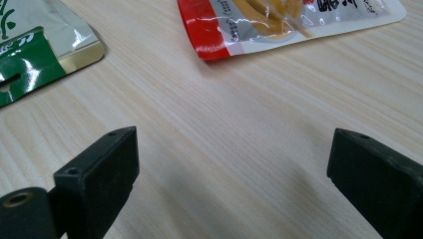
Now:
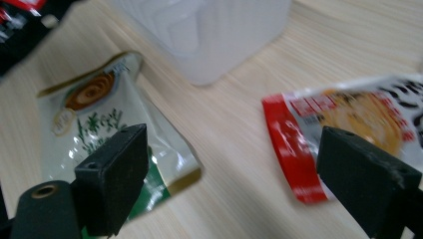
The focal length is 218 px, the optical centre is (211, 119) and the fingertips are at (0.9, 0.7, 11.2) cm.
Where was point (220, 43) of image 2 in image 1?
out of view
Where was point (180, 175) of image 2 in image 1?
[76, 51]
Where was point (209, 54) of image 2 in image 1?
out of view
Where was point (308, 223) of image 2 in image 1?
[213, 83]
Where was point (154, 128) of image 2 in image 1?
[46, 8]
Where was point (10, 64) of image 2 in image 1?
out of view
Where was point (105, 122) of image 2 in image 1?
out of view
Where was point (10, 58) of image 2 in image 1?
out of view
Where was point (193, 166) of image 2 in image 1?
[93, 44]
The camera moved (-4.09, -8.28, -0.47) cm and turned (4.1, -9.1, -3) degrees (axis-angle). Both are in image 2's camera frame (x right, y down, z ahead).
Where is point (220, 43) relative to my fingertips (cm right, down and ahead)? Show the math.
In image 1: out of view, so can't triangulate
Estimated depth ≈ 18.4 cm
Right of the camera = (x - centre x) · depth / focal length = (220 - 211) · 18.4 / 218 = 0.8 cm
Down from the camera = (y - centre y) · depth / focal length = (43 - 119) · 18.4 / 218 = -6.4 cm
From the fingertips = (right, down, depth) - fingertips = (0.8, -6.4, 18.4) - (0.9, 0.7, 11.2) = (-0.1, -7.1, 7.2) cm
Would closing now pinch that exact spot? no
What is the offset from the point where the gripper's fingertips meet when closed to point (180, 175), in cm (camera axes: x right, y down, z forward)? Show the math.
In image 1: (76, 51)
Lens distortion: small
With the camera's turn undone = (76, 51) rotated by (-4.1, 9.1, 3) degrees = (125, 67)
Shift in y = 67 - 175 = -108 px
Pixels from centre = 67 - 119 = -52 px
Depth = (focal length · move down - pixels from centre · move ahead) / shift = (218 · (-8.28) - (-52) · (-0.47)) / (-108) = (-1805.04 - 24.44) / (-108) = -1829.48 / (-108) = 16.9 cm
Right of the camera = (x - centre x) · depth / focal length = (180 - 211) · 16.9 / 218 = -2.4 cm
Down from the camera = (y - centre y) · depth / focal length = (175 - 119) · 16.9 / 218 = 4.3 cm
From the fingertips = (right, down, depth) - fingertips = (-2.4, 4.3, 16.9) - (0.9, 0.7, 11.2) = (-3.3, 3.6, 5.7) cm
Would closing now pinch that exact spot? no
